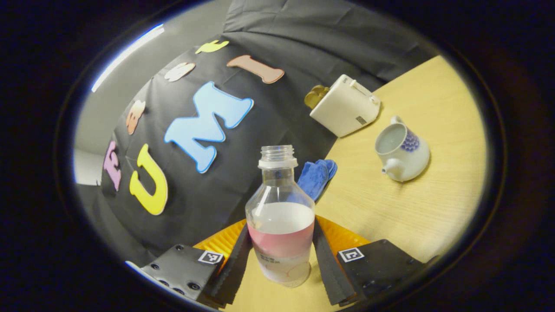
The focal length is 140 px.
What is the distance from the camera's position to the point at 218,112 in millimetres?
508

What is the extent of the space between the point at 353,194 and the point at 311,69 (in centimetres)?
69.7

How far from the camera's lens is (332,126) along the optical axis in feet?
1.578

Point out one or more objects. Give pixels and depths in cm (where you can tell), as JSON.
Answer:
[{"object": "lidless teapot", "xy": [400, 151]}, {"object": "bottle", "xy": [280, 221], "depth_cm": 9.4}]

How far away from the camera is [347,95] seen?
1.015 ft

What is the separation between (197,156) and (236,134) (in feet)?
0.619

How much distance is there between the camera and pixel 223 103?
512 mm

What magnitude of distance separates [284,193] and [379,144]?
0.166m

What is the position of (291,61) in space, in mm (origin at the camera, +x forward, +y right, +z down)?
(571, 74, -591)

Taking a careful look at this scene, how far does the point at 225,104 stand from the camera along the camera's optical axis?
512mm

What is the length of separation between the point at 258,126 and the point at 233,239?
0.490 metres

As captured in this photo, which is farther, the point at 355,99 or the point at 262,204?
the point at 355,99

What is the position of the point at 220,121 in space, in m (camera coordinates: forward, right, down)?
(0.508, -0.230, -0.169)

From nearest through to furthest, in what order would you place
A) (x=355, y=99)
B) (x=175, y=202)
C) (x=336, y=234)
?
(x=336, y=234) < (x=355, y=99) < (x=175, y=202)

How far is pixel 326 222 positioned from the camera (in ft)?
0.377

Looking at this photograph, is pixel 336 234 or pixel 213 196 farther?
pixel 213 196

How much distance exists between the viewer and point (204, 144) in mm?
499

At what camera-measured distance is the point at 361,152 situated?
0.340m
